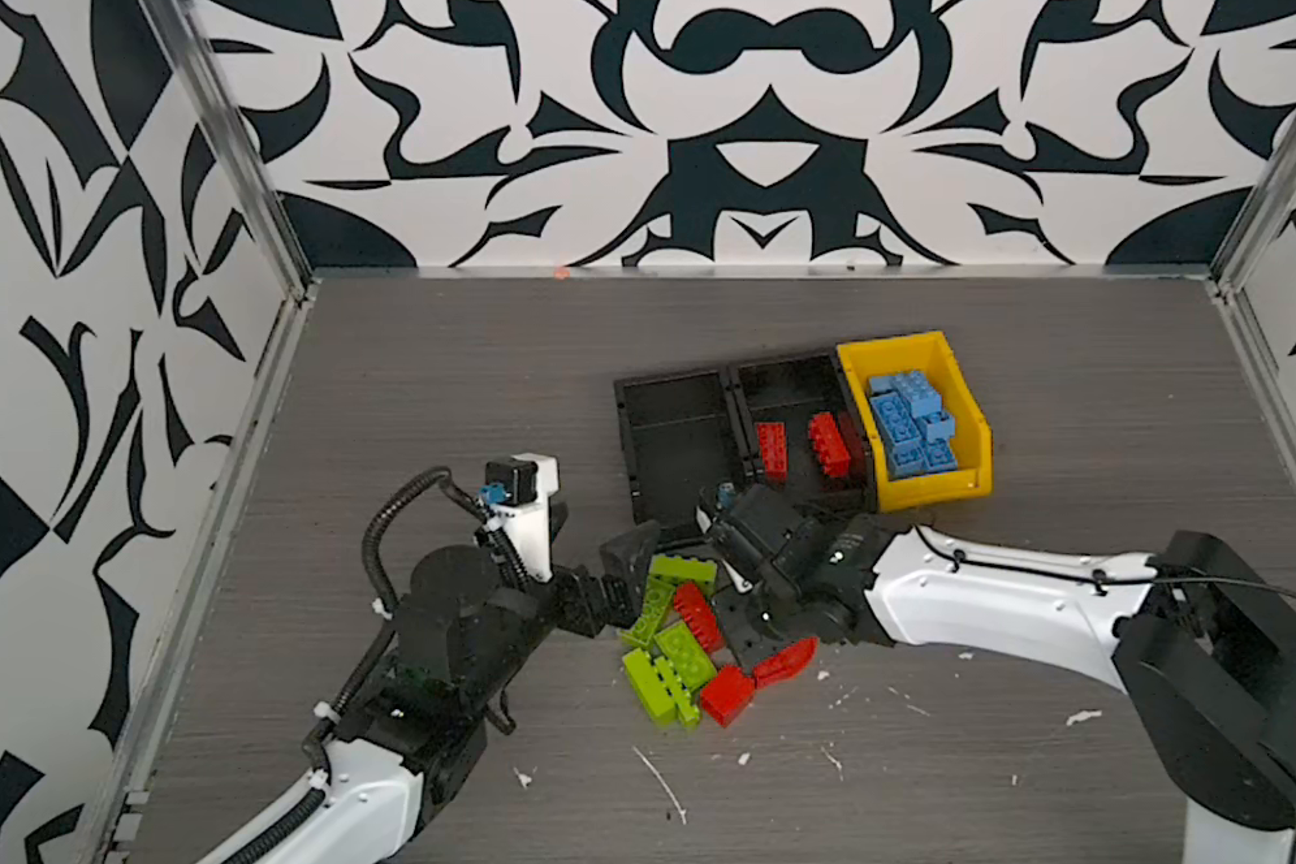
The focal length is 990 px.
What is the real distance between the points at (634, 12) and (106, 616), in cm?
77.4
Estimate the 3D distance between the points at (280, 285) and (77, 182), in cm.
40.1
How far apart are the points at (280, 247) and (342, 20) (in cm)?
32.4
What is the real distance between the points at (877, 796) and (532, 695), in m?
0.32
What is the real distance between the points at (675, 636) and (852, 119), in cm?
60.2
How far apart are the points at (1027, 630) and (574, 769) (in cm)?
46.6
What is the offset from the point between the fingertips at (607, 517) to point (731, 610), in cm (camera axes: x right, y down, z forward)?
10.5, 7.5, -1.8
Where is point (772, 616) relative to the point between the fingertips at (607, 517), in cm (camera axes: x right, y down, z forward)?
13.6, 6.8, -6.6
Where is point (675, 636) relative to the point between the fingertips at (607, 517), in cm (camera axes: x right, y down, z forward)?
5.4, 12.6, 9.6
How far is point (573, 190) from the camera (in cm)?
118.2
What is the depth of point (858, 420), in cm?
100.7
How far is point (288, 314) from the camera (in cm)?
126.9
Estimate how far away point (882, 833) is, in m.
0.83
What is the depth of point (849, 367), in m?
1.05
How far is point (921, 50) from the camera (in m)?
1.06
